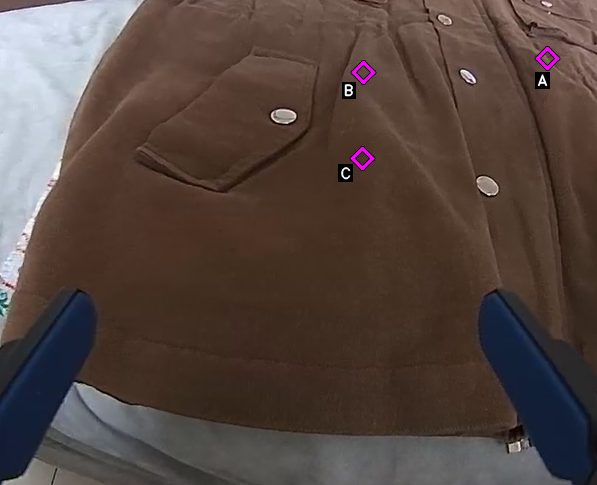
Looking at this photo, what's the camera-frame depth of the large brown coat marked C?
About 0.208 meters
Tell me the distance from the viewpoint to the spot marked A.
About 0.312 meters
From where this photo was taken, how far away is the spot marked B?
About 0.257 meters
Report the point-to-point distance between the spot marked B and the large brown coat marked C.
About 0.079 meters
